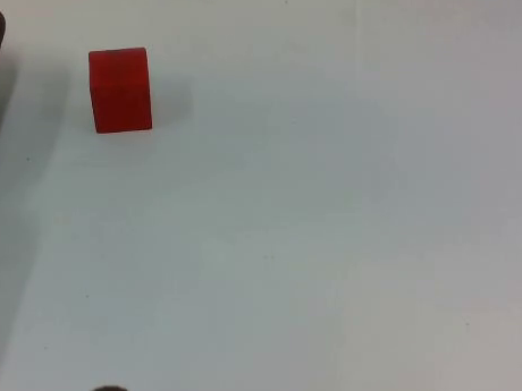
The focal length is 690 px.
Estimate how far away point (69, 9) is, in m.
0.714
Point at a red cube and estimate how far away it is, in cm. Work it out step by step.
Pixel: (118, 71)
Edges: (117, 50), (123, 131)
Size in pixels = sqrt((123 - 117)**2 + (131 - 50)**2) = 81 px
Real size ~ 6.6 cm
Depth = focal length * real size / size in pixels = 690 * 6.6 / 81 = 56.2 cm
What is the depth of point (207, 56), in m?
0.652
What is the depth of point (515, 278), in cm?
47.2
